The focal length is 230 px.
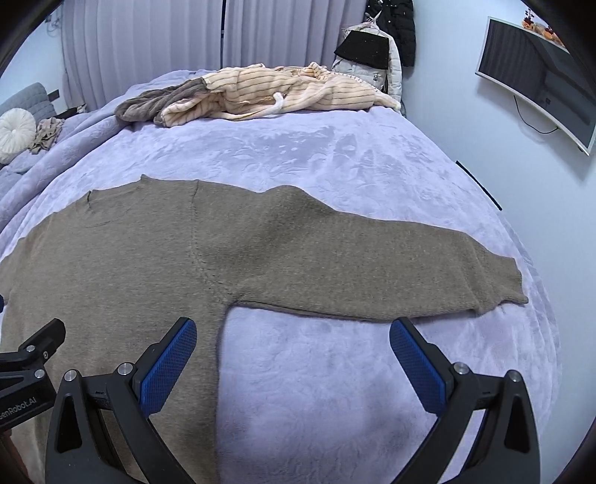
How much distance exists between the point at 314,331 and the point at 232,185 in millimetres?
221

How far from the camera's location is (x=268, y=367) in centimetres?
15.8

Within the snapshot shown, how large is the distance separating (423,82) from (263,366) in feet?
5.931

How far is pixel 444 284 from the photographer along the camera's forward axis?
19.7cm

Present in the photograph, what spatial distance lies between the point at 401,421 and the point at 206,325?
0.585 ft

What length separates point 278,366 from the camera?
0.519 feet

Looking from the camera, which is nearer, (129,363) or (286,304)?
(129,363)

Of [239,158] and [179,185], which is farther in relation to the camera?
[239,158]

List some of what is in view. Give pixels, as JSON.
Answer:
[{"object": "wall screen", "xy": [540, 75]}]

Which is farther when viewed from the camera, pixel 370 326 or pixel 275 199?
pixel 275 199

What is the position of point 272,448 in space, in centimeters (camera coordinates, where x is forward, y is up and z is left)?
(11.6, -13.5, 1.4)

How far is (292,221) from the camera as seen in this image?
24.1 cm

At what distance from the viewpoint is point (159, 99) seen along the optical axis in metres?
0.430

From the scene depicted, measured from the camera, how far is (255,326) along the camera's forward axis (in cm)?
18.1

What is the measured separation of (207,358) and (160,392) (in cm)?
9.7

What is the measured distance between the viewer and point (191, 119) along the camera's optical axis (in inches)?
17.55

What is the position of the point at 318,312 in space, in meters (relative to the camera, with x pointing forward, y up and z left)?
(0.188, -0.050, -0.022)

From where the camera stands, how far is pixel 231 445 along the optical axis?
0.114m
